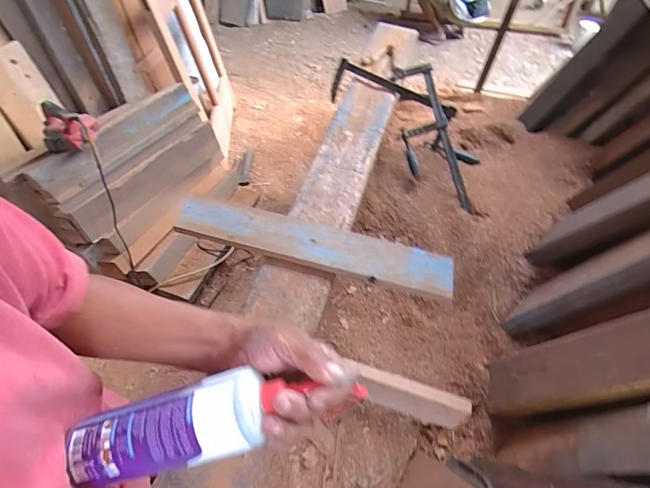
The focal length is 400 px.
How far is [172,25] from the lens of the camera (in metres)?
1.87

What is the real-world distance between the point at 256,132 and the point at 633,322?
7.022ft

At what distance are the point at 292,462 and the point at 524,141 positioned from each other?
1.40 meters

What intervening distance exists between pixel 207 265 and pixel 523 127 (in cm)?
142.0

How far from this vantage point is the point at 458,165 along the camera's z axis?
60.93 inches

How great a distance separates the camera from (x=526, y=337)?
3.439ft

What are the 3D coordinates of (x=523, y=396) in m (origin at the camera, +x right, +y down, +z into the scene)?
(0.464, 0.356, 0.943)

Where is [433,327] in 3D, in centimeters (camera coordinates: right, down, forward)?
(31.0, 23.8, 115.2)

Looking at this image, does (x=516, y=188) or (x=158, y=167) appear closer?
(x=516, y=188)

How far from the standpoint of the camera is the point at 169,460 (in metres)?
0.33

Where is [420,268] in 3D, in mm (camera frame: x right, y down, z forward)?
(237, 61, 999)

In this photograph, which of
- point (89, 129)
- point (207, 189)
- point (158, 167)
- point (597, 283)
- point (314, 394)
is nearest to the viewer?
point (314, 394)

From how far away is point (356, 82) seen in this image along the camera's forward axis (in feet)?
5.19

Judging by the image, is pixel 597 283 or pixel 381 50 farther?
pixel 381 50

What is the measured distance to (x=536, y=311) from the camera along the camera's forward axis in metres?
1.01

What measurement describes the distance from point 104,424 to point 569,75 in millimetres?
1789

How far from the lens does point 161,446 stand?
0.33 metres

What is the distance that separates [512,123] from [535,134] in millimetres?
174

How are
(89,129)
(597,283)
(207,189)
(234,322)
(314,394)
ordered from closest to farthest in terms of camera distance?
(314,394)
(234,322)
(597,283)
(89,129)
(207,189)

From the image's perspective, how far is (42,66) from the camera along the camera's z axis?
1439 mm

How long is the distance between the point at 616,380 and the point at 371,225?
807 mm

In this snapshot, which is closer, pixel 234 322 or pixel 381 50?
pixel 234 322

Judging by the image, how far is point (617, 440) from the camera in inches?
27.24
